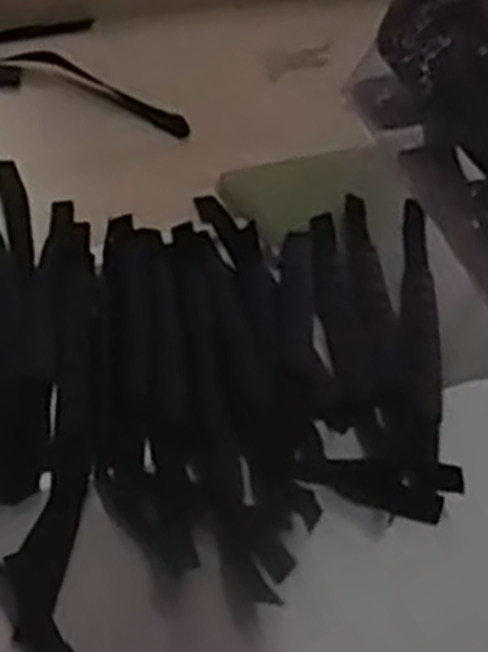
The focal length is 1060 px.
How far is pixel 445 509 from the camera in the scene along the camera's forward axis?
463 millimetres

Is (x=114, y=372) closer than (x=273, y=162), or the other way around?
(x=114, y=372)

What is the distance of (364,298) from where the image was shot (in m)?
0.566

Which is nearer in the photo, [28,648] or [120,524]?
[28,648]

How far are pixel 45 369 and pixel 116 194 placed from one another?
5.96 inches

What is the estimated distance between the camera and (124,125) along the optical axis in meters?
0.681

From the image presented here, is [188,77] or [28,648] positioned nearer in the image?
[28,648]

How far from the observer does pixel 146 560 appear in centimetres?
43.3

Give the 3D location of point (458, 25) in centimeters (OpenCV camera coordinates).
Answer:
(4.8, -6.7, 24.6)

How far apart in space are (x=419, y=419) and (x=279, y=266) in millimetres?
134

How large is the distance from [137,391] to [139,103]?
0.861 ft

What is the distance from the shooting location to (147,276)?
1.810ft

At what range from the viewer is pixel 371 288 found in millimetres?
571

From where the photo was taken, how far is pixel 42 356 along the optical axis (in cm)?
50.3

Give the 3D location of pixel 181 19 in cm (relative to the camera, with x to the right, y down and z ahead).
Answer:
(-4.4, -21.3, 76.1)

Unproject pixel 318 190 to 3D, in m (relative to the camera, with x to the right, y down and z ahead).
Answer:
(0.044, -0.079, 0.635)

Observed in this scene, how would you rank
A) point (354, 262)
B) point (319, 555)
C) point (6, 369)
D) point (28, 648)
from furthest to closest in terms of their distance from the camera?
point (354, 262) → point (6, 369) → point (319, 555) → point (28, 648)

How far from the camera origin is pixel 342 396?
511 millimetres

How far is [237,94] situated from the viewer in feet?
2.349

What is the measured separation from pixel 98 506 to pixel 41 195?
0.228 metres

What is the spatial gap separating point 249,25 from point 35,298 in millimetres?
323

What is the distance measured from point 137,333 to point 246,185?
0.157 meters

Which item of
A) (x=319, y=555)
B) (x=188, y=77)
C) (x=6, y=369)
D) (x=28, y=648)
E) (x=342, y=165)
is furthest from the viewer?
(x=188, y=77)
